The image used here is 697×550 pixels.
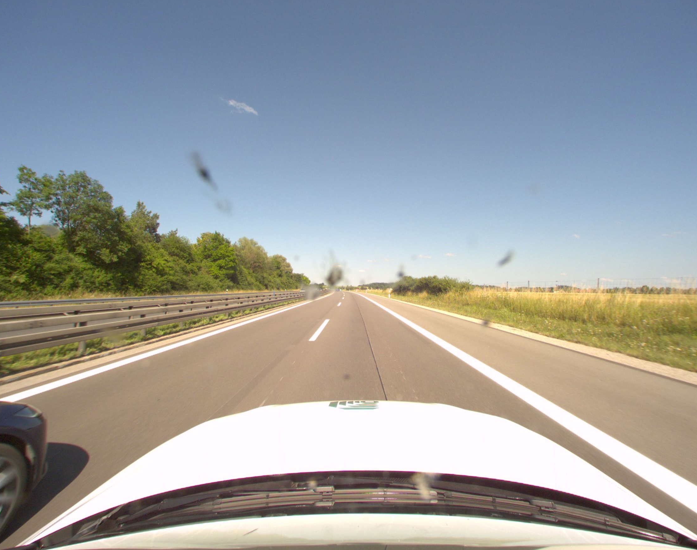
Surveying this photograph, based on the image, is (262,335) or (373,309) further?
(373,309)

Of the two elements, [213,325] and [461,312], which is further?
[461,312]

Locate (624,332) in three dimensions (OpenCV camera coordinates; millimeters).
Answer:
(8228, 1706, 9010)

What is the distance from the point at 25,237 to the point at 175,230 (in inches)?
1161

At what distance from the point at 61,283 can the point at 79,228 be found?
613cm

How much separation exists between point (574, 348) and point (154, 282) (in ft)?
137

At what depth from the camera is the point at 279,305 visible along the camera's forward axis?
25092 mm

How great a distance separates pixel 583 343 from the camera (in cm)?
853

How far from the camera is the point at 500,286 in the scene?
20240 millimetres

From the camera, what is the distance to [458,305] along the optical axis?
23.3 meters

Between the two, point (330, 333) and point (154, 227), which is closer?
point (330, 333)

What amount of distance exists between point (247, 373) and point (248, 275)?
73953 mm

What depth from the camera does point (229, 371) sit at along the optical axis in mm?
5526

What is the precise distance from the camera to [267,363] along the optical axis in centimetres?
617

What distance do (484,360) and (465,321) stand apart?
7.62 m

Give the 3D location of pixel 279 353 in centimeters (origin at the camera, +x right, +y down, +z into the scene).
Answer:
(-161, 182, 713)

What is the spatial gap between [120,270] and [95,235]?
4117 mm

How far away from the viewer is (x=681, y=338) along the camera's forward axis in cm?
758

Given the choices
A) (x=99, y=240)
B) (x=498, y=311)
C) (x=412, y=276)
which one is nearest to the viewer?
(x=498, y=311)

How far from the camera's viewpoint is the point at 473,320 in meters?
13.7

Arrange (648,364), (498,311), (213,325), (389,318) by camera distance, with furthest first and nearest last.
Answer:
1. (498,311)
2. (389,318)
3. (213,325)
4. (648,364)

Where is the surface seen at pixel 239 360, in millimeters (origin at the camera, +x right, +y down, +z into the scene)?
(-2332, 1791, 6442)

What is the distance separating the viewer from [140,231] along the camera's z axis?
117 ft
